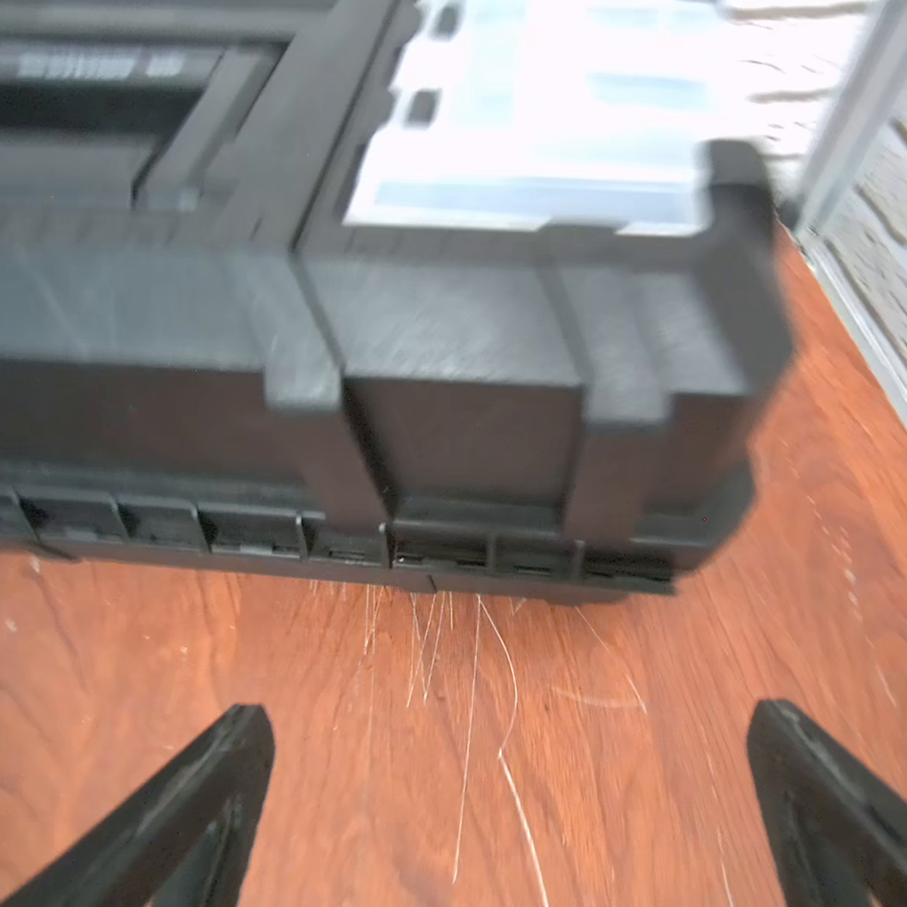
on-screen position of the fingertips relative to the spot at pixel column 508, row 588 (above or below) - below
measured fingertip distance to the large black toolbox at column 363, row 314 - 90 millimeters
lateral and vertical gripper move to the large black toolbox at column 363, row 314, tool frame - 37 millimeters left, 61 millimeters up
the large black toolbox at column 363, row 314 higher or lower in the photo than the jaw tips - higher
